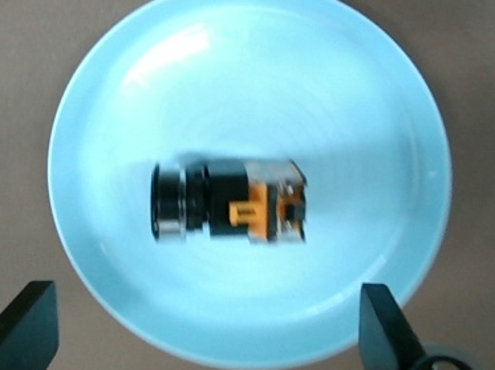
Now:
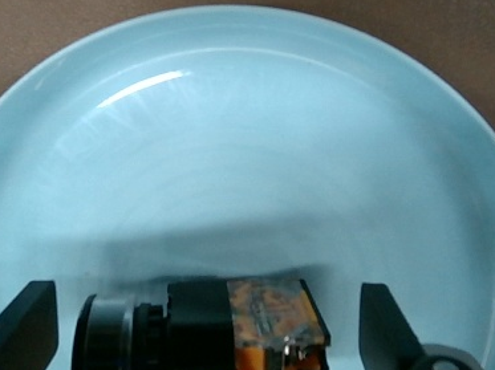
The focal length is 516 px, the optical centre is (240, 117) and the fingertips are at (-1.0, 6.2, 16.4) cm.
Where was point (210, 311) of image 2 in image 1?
[233, 169]
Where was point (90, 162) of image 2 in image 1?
[155, 85]
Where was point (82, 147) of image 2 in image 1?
[150, 75]
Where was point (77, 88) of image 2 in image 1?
[147, 36]
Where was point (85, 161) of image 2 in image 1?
[151, 83]
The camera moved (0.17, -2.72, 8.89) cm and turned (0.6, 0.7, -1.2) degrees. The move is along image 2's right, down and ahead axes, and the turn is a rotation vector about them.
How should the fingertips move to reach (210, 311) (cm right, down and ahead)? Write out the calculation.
In image 1: (233, 169)
Lens distortion: small
Without the rotation = (233, 169) rotated by (-0.6, -0.7, 1.2) degrees = (226, 174)
Shift in y = 174 - 311 = -137 px
Pixels from centre = 174 - 117 = 57 px
Depth = (focal length * move down - pixels from centre * move ahead) / shift = (516 * (-2.72) - 57 * 8.89) / (-137) = (-1403.52 - 506.73) / (-137) = -1910.25 / (-137) = 13.9 cm
Right of the camera = (x - centre x) * depth / focal length = (210 - 240) * 13.9 / 516 = -0.8 cm
Down from the camera = (y - centre y) * depth / focal length = (311 - 117) * 13.9 / 516 = 5.2 cm
Offset = (right, down, depth) - fingertips = (-0.8, 5.2, 13.9) - (-1.0, 6.2, 16.4) = (0.2, -1.0, -2.5) cm
If I closed now, would that point be between the fingertips? maybe
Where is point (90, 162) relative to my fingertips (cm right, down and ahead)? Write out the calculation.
In image 1: (155, 85)
Lens distortion: small
Without the rotation = (155, 85) rotated by (-0.6, -0.7, 1.2) degrees = (149, 89)
Shift in y = 89 - 162 = -73 px
Pixels from centre = 89 - 117 = -28 px
Depth = (focal length * move down - pixels from centre * move ahead) / shift = (516 * (-2.72) - (-28) * 8.89) / (-73) = (-1403.52 - (-248.92)) / (-73) = -1154.6 / (-73) = 15.8 cm
Right of the camera = (x - centre x) * depth / focal length = (90 - 240) * 15.8 / 516 = -4.6 cm
Down from the camera = (y - centre y) * depth / focal length = (162 - 117) * 15.8 / 516 = 1.4 cm
Offset = (right, down, depth) - fingertips = (-4.6, 1.4, 15.8) - (-1.0, 6.2, 16.4) = (-3.6, -4.8, -0.6) cm
If I closed now, would that point be between the fingertips? no
